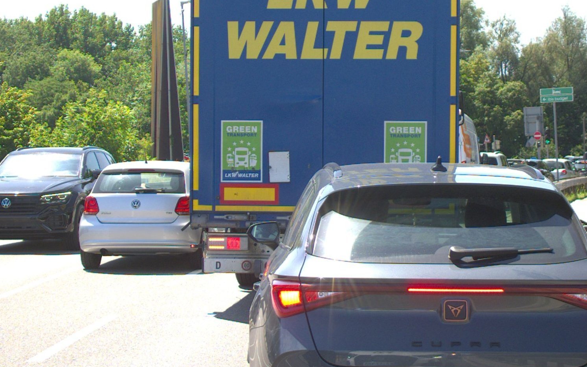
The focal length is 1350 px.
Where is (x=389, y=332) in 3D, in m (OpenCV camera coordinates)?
(0.38, 0.59, 5.40)

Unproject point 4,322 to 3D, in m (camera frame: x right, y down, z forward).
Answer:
(-2.63, 1.26, 12.24)

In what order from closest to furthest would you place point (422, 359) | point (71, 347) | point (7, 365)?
1. point (422, 359)
2. point (7, 365)
3. point (71, 347)

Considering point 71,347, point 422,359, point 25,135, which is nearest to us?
point 422,359

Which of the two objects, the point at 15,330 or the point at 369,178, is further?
the point at 15,330

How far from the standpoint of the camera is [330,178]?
6.51 metres

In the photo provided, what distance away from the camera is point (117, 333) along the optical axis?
1143 centimetres

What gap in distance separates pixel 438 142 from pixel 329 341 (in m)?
7.35

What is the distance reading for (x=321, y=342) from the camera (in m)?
5.38

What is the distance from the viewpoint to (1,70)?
48989 millimetres

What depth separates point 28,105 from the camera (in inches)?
1907

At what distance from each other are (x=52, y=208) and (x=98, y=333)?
10.5 m

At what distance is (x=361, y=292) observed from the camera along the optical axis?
17.6ft

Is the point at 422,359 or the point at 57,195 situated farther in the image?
the point at 57,195

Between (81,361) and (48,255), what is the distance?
1082 cm

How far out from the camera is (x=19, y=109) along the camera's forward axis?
48.2m

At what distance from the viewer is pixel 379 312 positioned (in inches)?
211

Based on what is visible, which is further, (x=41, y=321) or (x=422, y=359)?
(x=41, y=321)

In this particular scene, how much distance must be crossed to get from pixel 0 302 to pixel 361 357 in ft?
30.0

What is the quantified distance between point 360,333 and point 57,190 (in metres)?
16.6

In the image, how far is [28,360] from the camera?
9.96 m

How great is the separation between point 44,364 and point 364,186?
180 inches

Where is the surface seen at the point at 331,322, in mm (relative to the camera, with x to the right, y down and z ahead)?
(156, 558, 5469)
